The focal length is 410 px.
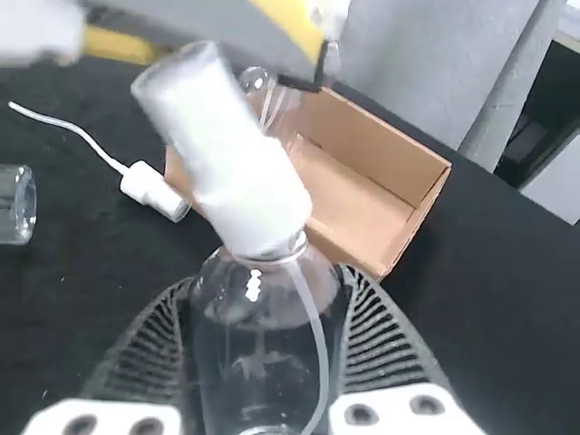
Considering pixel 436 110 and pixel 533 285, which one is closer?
pixel 533 285

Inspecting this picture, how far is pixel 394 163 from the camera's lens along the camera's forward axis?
0.327 meters

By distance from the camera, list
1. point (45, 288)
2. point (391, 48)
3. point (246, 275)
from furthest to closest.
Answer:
point (391, 48) > point (45, 288) > point (246, 275)

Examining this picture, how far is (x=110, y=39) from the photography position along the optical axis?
11.6 centimetres

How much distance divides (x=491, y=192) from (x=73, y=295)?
350 millimetres

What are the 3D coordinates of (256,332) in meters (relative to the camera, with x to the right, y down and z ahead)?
(-0.007, 0.031, 0.107)

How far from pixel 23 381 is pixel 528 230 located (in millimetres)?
376

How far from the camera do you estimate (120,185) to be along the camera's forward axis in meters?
0.258

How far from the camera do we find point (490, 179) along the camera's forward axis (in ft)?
1.304

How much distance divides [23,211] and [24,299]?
0.156 feet

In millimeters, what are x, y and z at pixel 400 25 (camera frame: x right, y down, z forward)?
(153, -248, 551)

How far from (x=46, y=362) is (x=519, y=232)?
0.354 meters

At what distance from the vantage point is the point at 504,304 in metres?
0.290

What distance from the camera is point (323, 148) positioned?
0.357m

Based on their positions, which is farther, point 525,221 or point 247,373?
point 525,221

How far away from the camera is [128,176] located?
25.6cm

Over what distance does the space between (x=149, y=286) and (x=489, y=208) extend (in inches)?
11.55

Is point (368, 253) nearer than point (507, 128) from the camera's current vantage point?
Yes

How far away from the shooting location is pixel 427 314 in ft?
0.868

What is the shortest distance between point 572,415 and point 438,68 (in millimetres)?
447

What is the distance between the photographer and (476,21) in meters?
0.513

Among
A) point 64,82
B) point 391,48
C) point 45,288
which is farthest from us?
point 391,48

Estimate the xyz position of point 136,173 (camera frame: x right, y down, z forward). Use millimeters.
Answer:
(-93, -24, 258)
